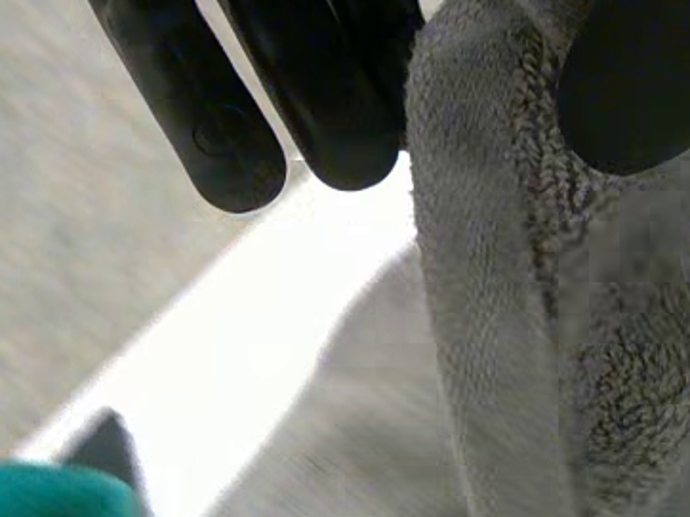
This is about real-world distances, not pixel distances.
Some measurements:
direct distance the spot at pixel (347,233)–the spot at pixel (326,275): 4.3cm.
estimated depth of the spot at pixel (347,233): 47.7cm.
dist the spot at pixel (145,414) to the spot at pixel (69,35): 30.2cm.
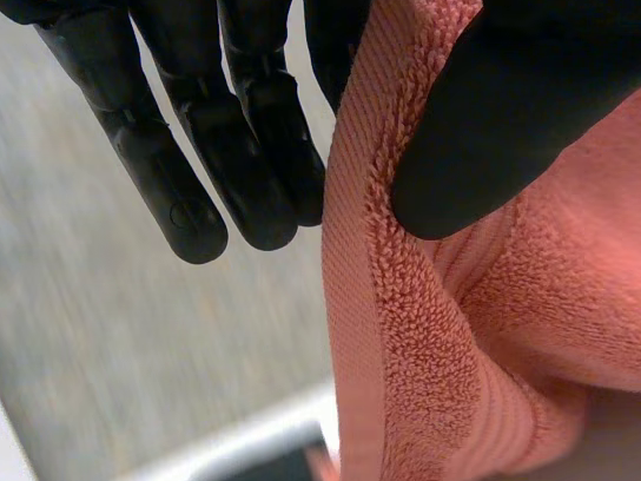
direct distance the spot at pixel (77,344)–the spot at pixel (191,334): 13.5cm.
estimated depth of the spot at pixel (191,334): 57.0cm.
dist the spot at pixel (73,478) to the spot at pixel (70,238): 28.7cm.
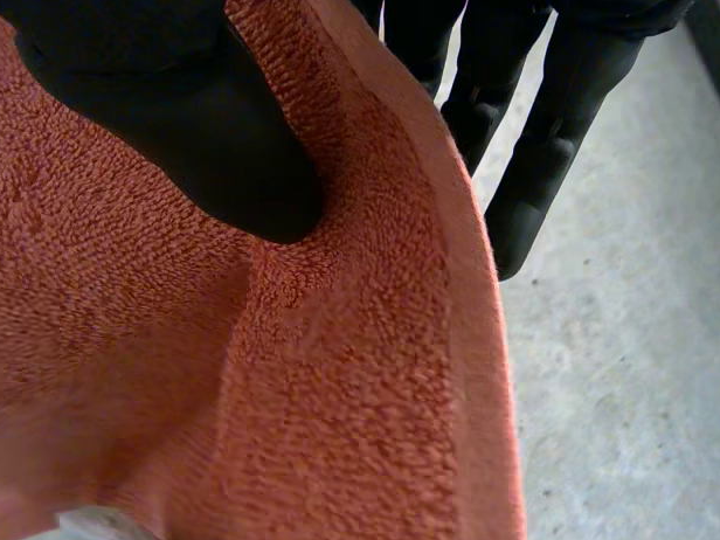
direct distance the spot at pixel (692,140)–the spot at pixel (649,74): 17.6cm.
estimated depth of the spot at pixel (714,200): 96.3cm.
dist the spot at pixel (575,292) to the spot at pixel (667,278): 24.9cm.
